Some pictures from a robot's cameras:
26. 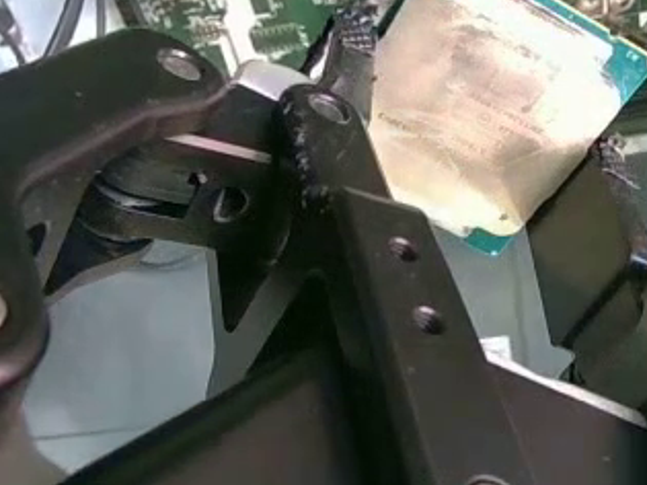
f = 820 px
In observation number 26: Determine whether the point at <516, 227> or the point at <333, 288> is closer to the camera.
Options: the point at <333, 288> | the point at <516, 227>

the point at <333, 288>

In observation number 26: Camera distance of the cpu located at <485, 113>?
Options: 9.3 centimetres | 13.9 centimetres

13.9 centimetres

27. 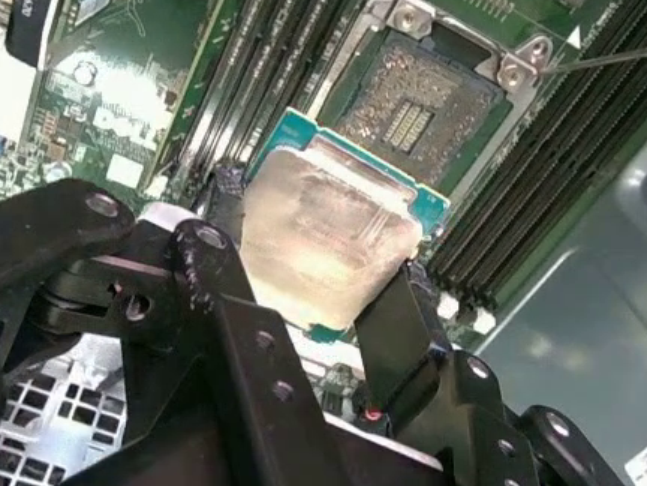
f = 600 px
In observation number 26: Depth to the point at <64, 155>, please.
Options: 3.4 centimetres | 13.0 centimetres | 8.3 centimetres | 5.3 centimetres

8.3 centimetres

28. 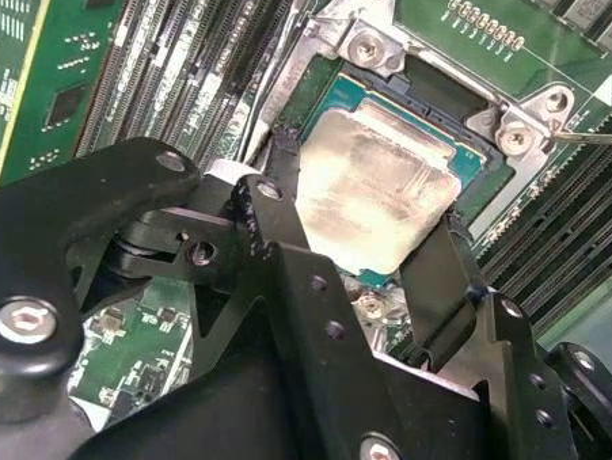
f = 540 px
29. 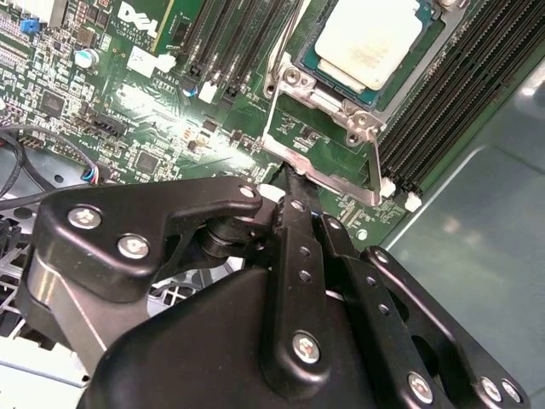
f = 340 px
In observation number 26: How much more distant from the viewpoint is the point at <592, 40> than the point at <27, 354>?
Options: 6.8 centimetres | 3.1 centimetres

6.8 centimetres

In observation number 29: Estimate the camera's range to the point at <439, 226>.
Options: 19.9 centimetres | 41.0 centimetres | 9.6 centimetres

19.9 centimetres

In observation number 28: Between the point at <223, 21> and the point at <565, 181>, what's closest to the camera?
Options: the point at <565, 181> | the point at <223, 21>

the point at <223, 21>

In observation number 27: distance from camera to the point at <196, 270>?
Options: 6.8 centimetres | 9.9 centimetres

9.9 centimetres

